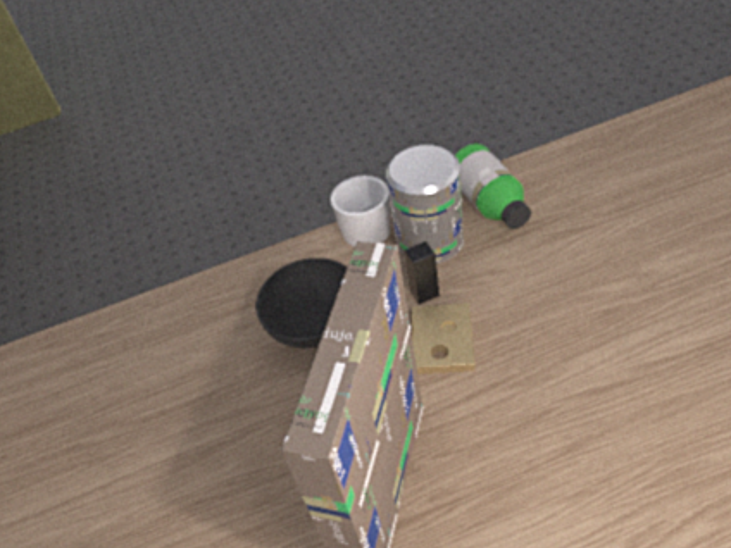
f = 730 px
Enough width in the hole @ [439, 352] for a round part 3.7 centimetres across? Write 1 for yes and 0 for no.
0

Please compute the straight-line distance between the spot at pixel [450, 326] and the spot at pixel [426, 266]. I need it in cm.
6.4 centimetres

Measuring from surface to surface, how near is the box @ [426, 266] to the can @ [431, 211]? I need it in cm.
2.3 centimetres

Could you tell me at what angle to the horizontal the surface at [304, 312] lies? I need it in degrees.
2 degrees

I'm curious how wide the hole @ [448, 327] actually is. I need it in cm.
1.6 centimetres

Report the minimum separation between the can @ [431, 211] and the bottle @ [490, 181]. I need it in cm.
2.3 centimetres

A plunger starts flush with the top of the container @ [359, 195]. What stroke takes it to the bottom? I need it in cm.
5.1 centimetres

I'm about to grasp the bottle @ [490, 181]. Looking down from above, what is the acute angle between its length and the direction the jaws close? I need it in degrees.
67 degrees

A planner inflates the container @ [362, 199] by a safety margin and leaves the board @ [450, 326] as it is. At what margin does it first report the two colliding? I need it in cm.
10.9 centimetres

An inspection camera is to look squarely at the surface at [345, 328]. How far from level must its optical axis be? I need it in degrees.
90 degrees

